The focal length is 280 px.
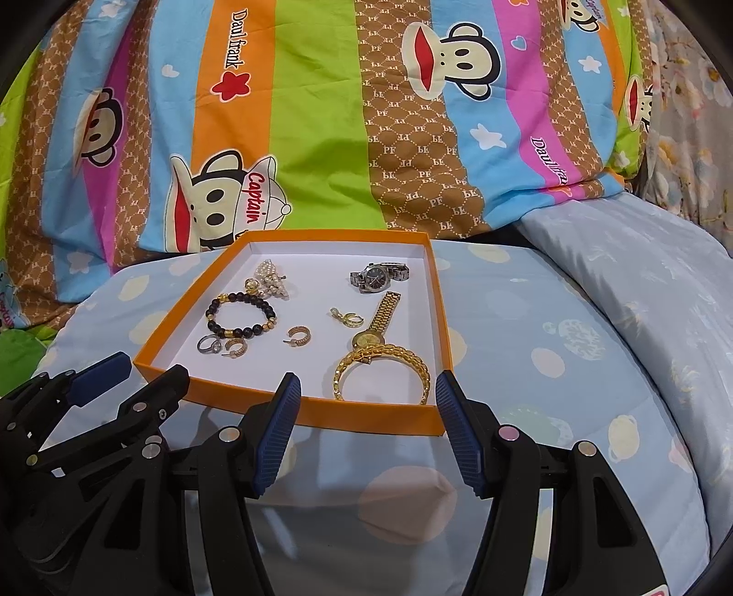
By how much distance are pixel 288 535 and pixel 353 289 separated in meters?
0.203

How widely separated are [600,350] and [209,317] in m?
0.340

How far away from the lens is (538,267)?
0.948 feet

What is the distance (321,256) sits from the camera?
11.94 inches

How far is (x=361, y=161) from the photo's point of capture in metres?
0.377

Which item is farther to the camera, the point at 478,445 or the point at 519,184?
the point at 519,184

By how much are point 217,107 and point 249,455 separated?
0.491m

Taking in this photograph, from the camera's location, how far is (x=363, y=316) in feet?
0.751

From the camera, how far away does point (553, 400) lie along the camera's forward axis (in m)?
0.154

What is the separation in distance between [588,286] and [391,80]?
16.32 inches

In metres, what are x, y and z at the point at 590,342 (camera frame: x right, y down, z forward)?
(0.194, 0.030, 0.190)

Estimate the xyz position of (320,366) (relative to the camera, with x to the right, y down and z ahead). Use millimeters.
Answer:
(-33, 39, 189)

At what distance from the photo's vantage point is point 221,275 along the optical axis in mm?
257

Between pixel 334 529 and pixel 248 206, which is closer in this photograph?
pixel 334 529

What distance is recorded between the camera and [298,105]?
35.1 centimetres

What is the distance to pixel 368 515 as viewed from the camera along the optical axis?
4.38 inches

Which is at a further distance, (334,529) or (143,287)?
(143,287)
